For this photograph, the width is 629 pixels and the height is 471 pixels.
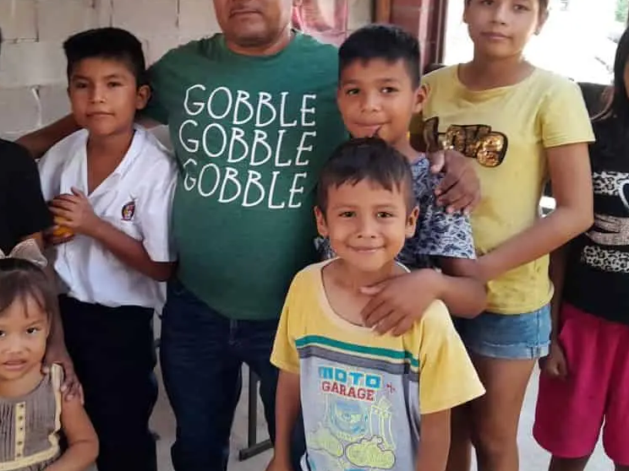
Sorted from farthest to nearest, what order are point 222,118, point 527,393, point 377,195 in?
point 527,393
point 222,118
point 377,195

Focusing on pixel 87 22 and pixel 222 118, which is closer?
pixel 222 118

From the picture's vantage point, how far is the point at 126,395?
2.02 metres

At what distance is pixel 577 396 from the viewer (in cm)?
215

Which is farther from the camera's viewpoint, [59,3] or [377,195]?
[59,3]

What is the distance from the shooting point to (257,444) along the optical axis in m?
3.05

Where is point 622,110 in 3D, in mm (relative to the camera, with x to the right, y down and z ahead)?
(760, -313, 2052)

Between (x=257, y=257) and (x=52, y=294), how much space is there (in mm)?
467

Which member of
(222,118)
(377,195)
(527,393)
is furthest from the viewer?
(527,393)

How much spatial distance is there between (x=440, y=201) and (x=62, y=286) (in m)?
0.94

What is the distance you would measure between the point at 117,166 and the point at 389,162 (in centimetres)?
75

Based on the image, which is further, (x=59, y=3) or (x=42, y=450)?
(x=59, y=3)

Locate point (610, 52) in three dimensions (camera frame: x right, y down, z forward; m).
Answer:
(1.93, -1.20, 5.38)

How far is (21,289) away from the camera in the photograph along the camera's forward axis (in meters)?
1.57

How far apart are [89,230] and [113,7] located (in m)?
2.83

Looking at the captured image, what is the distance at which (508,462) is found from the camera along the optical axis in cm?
206

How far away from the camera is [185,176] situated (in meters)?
1.95

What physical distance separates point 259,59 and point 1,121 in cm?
257

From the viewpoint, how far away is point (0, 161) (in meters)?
1.73

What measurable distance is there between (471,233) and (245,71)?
0.64 meters

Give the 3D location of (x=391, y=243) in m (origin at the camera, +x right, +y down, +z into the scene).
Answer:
(0.14, 0.01, 1.53)

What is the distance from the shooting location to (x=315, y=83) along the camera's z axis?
6.21 feet

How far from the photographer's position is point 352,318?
1579 millimetres
